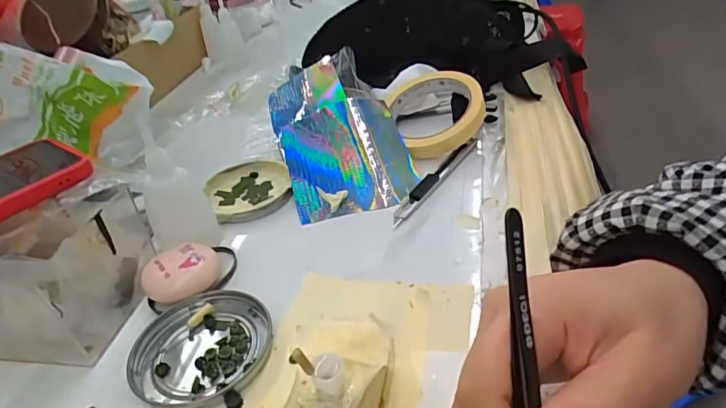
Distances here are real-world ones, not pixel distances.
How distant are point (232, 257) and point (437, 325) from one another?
0.16 m

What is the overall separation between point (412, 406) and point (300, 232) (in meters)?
0.17

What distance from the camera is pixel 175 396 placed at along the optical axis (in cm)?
25.9

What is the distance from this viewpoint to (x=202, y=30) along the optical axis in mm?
716

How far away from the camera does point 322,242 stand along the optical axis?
352 millimetres

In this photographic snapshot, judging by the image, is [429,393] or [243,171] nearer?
[429,393]

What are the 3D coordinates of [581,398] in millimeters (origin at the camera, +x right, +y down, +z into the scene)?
(71, 63, 159)

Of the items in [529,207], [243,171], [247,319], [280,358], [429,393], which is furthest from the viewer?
[243,171]

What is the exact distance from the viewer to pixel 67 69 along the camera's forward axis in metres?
0.38

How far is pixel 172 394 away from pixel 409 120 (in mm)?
336

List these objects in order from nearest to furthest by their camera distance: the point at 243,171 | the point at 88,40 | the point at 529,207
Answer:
the point at 529,207, the point at 243,171, the point at 88,40

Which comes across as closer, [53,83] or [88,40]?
[53,83]

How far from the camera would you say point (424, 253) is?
0.33 metres

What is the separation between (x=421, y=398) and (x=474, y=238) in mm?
126

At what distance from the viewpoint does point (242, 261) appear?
34.9cm

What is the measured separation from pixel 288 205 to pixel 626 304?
26.8 cm

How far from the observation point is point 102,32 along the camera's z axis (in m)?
0.57

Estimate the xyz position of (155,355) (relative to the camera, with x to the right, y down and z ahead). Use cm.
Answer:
(-12.1, 8.9, 28.4)

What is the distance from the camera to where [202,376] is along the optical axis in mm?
267

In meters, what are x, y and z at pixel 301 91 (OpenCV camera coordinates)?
(-0.060, -0.108, 0.469)

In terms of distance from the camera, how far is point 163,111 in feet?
2.00

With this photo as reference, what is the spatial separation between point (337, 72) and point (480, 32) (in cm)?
18.9
